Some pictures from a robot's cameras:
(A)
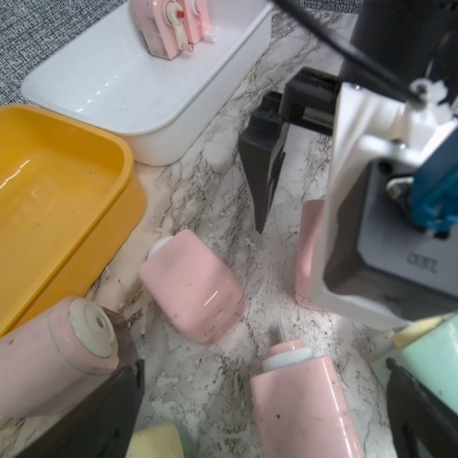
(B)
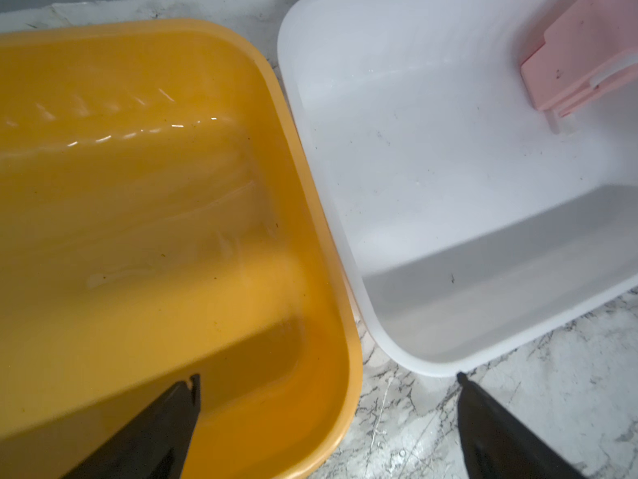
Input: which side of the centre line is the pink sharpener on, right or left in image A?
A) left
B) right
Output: B
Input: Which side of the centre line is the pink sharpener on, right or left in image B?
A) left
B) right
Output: B
